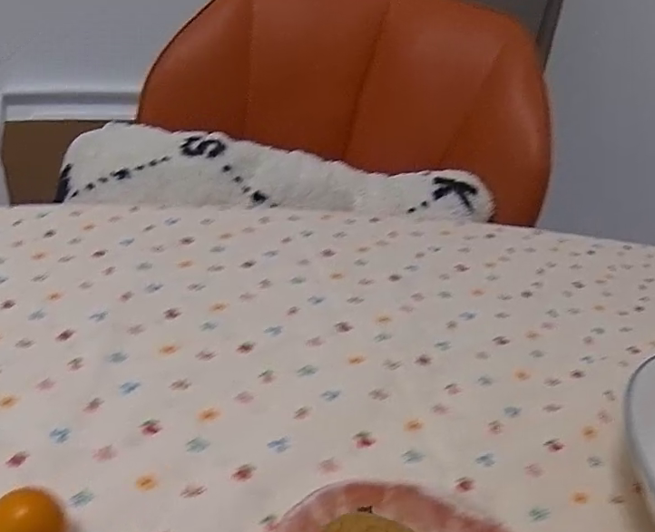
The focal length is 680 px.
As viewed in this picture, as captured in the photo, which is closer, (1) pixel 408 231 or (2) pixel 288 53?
(1) pixel 408 231

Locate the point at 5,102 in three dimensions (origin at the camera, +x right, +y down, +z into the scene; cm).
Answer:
(-77.6, -42.5, 148.3)

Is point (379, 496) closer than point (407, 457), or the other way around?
point (379, 496)

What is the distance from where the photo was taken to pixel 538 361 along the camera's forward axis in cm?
34.9

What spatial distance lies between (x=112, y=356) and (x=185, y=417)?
0.054m

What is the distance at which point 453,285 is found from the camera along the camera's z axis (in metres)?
0.410

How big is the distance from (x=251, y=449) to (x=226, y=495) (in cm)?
2.7

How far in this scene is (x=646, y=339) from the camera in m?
0.394

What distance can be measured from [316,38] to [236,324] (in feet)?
1.776

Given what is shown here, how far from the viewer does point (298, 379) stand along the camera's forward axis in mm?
303

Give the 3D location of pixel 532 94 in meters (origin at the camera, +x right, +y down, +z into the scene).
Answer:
(0.221, -0.196, 0.710)

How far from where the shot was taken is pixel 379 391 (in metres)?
0.301

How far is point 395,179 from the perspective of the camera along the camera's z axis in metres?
0.732

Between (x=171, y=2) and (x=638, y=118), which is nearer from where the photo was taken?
(x=638, y=118)

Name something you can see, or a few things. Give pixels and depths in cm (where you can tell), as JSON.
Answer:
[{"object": "peeled pomelo segment", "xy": [470, 521]}, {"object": "white cushion", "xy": [275, 178], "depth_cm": 70.9}, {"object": "small orange kumquat", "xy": [25, 525], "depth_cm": 18.6}, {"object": "orange chair", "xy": [366, 88], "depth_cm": 79.9}]

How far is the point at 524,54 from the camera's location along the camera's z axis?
2.381 feet

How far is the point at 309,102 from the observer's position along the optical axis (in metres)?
0.798

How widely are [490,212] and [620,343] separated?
1.086ft
